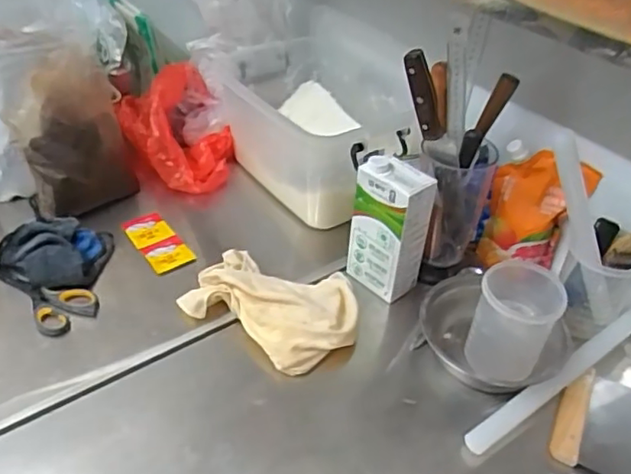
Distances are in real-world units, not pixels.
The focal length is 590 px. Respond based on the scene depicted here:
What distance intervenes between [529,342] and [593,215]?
215 mm

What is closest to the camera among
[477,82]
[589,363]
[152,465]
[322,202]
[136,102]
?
[152,465]

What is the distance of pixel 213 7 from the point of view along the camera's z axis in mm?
1064

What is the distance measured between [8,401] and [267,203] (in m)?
0.512

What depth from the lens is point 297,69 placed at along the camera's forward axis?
3.857ft

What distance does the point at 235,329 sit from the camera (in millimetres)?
837

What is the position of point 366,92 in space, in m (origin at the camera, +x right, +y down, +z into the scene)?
(0.095, -0.271, 1.116)

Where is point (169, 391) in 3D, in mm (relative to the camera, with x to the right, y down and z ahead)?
(-184, 194, 750)

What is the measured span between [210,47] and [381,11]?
0.345 m

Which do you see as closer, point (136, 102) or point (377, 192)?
point (377, 192)

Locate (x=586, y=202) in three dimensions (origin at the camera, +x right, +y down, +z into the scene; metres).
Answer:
(0.381, -0.048, 0.834)

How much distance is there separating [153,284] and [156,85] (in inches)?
16.17

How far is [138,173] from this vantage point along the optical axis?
3.590ft

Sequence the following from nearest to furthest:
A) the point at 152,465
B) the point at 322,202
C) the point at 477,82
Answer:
the point at 152,465 < the point at 477,82 < the point at 322,202

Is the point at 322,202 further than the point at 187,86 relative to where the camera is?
No

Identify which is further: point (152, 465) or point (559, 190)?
point (559, 190)

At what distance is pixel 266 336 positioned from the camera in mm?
799

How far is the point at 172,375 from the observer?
2.527 feet

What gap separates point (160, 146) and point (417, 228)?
0.519m

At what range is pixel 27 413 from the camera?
0.708 metres

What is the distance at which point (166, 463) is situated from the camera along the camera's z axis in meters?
0.673

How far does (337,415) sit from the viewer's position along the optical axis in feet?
2.406

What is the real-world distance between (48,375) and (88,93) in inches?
19.02
